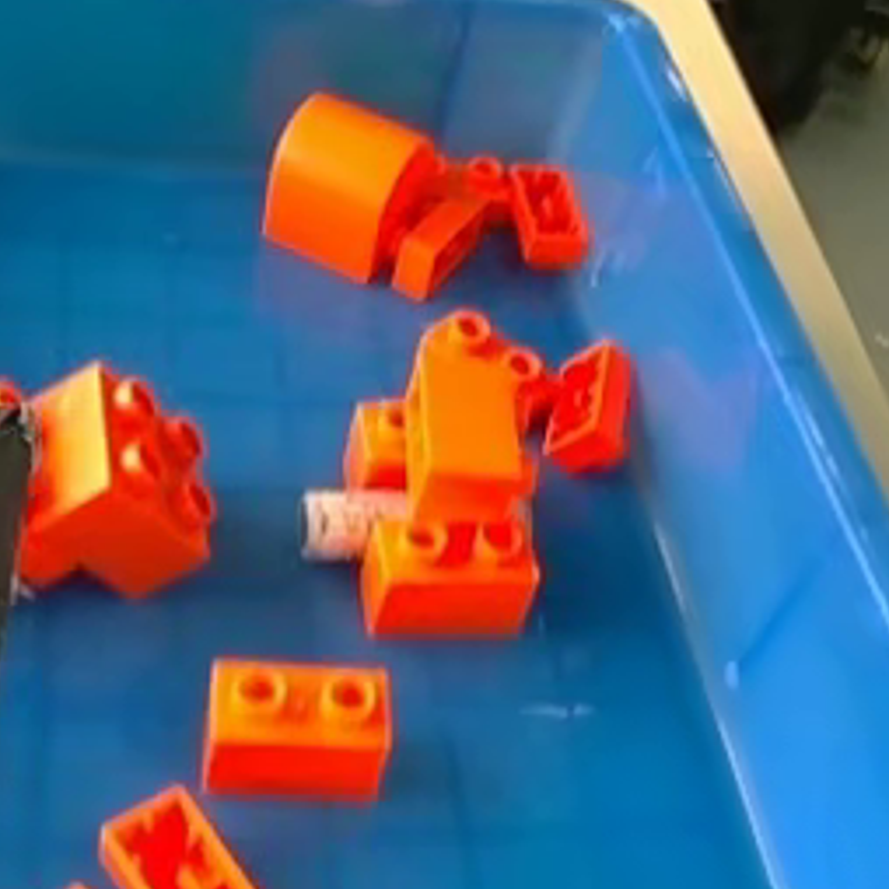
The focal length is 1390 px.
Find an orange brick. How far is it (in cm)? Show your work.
Pixel: (295, 729)
Edges: (209, 725), (391, 735)
Span in pixels = sqrt((391 - 209)^2 + (735 - 725)^2) = 182 px
Physical span ≈ 3.1 cm
Distance = focal length * physical span / span in pixels = 1390 * 3.1 / 182 = 23.7 cm
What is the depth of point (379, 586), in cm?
26.5
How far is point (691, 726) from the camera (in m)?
0.27
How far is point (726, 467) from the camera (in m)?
0.27
